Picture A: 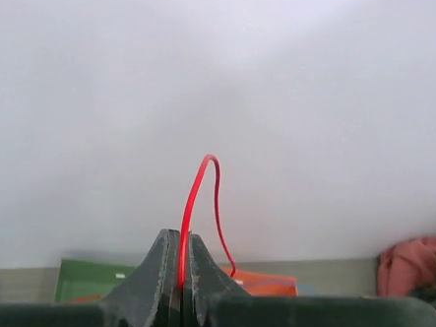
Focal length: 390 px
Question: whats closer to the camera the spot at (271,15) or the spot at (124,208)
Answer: the spot at (271,15)

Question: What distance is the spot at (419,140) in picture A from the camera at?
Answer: 559 mm

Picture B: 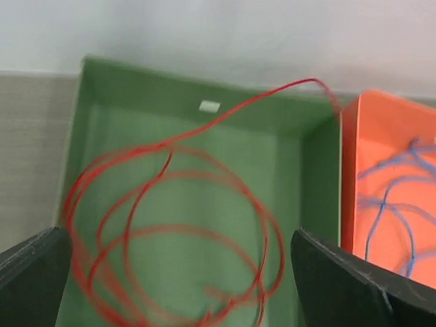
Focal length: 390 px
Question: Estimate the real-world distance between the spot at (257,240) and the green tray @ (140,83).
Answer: 147 mm

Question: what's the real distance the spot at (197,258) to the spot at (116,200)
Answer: 75 mm

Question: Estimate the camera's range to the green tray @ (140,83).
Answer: 270 mm

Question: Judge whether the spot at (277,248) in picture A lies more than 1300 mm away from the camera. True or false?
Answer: false

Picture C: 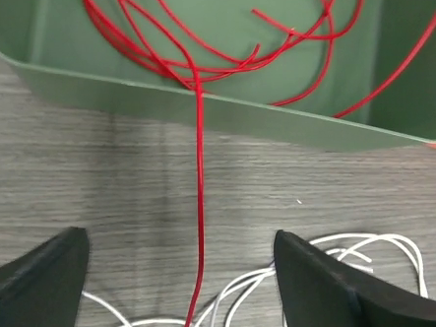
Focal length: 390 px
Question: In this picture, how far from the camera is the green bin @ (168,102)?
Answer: 149 mm

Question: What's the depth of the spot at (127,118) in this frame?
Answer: 186 mm

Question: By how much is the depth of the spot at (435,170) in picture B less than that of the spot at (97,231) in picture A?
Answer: 202 mm

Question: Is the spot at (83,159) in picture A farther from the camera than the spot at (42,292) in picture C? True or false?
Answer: true

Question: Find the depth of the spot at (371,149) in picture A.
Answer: 552 mm

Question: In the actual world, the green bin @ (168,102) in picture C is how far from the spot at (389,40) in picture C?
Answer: 131 mm

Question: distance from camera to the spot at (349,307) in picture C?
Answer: 81 mm

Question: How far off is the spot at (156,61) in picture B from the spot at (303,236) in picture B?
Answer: 212 mm

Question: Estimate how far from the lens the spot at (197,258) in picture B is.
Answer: 287 mm

